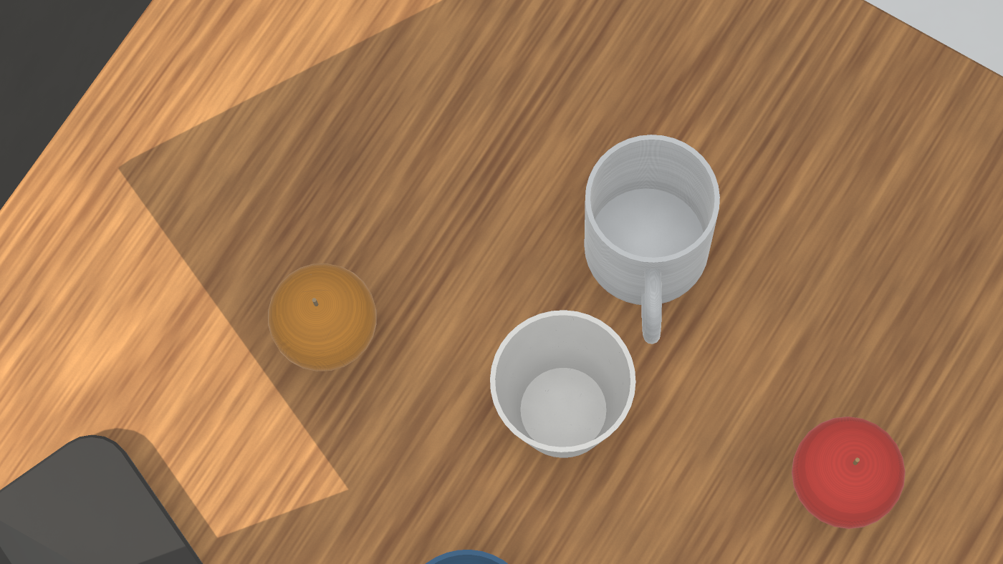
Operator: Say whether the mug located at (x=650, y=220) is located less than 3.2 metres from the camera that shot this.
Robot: Yep.
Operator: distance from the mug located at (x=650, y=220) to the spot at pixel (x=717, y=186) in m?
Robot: 0.10 metres.
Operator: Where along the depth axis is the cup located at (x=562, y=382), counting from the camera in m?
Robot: 1.25 metres.
